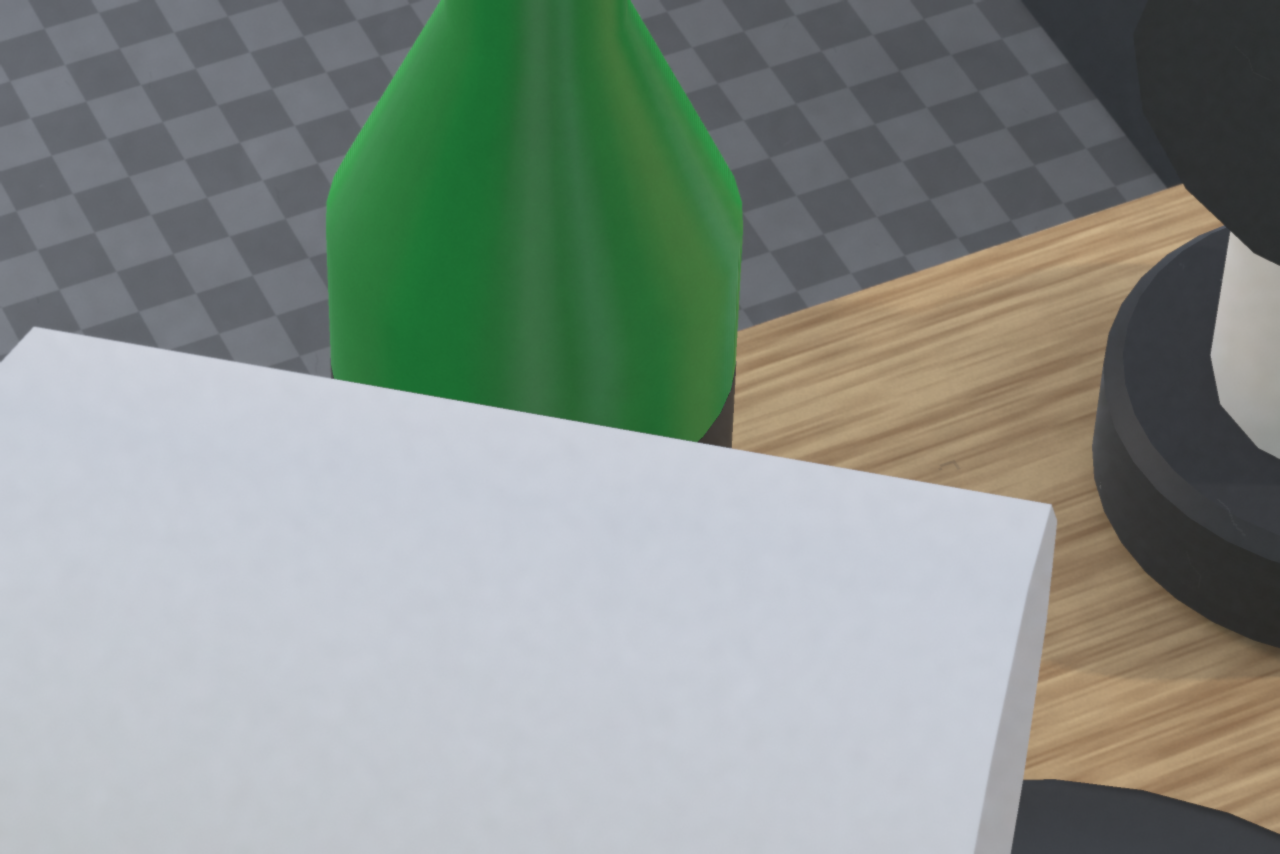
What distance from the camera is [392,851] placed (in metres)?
0.449

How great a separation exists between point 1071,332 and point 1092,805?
0.159m

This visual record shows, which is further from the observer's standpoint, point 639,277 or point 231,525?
point 639,277

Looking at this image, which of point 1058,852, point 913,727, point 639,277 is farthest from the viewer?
point 1058,852

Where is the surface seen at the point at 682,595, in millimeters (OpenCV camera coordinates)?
(4, 16, 460)

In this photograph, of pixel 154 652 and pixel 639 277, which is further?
pixel 639 277

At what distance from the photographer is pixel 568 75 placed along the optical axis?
31.96 inches

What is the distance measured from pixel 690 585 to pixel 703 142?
1.283 ft

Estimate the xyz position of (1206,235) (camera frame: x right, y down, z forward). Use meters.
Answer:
(0.129, -0.044, 1.074)

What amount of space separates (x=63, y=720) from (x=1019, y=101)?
164.9cm

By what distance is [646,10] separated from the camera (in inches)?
83.25

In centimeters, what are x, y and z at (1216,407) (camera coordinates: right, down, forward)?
(12.7, -0.4, 103.7)

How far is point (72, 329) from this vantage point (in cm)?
197.3

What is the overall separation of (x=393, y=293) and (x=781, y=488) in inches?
14.33

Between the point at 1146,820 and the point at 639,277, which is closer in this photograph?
the point at 639,277

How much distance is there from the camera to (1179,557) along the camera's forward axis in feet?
3.381

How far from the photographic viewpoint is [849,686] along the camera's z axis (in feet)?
1.486

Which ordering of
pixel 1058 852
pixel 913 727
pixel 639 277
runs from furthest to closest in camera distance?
pixel 1058 852 → pixel 639 277 → pixel 913 727

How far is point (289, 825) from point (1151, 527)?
1.976 ft

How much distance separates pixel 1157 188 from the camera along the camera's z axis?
204.4cm

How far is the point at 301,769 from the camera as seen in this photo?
0.452 m

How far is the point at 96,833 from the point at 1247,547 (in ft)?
1.941

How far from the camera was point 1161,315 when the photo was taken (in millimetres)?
1055
